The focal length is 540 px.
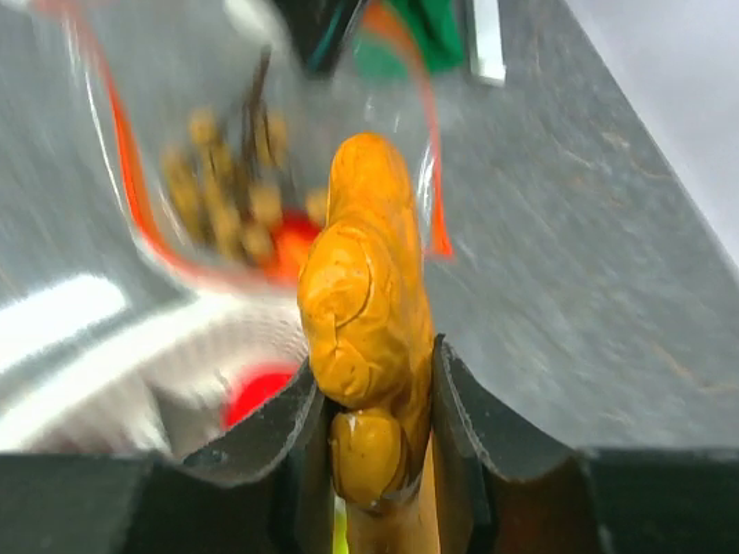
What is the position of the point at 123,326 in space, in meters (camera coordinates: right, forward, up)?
(-0.181, 0.405, -0.037)

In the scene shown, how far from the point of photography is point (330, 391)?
0.335 ft

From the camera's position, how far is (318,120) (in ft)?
1.628

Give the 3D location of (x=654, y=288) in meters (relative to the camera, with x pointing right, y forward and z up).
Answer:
(0.303, 0.560, -0.012)

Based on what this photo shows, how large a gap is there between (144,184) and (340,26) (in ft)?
0.910

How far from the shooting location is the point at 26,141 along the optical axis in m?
0.420

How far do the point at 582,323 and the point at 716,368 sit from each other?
173 millimetres

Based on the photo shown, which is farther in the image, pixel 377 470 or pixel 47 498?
pixel 377 470

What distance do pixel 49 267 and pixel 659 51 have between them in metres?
0.636

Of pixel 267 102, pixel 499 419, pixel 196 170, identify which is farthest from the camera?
pixel 267 102

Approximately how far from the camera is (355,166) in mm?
122

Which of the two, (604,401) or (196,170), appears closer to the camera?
(196,170)

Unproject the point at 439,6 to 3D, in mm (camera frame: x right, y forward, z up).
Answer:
(66, 500, 253)

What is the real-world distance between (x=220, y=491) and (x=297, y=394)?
0.059m

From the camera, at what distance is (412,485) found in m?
0.117

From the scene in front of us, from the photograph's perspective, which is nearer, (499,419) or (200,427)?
(499,419)

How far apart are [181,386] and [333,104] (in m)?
0.283

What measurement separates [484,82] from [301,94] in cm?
19.9

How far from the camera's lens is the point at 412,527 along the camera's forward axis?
12.6 centimetres

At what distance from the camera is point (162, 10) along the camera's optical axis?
18.96 inches

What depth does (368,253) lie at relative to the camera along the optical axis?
10.2 centimetres

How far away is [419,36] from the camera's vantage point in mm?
536

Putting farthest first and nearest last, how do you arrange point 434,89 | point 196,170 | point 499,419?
point 434,89 → point 196,170 → point 499,419
